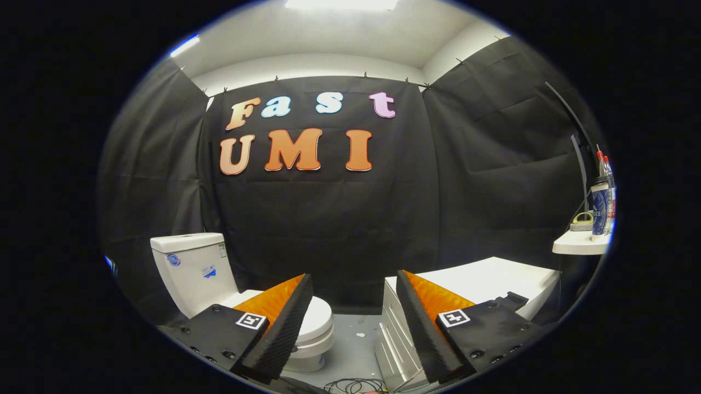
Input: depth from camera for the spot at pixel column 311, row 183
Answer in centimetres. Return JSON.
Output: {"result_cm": 122}
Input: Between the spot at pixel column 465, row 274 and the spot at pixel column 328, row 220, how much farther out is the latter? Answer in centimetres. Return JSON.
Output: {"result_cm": 72}
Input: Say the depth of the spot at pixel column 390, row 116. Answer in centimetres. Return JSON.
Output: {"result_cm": 125}
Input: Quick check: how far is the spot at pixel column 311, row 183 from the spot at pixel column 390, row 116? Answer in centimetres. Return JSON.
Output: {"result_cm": 87}
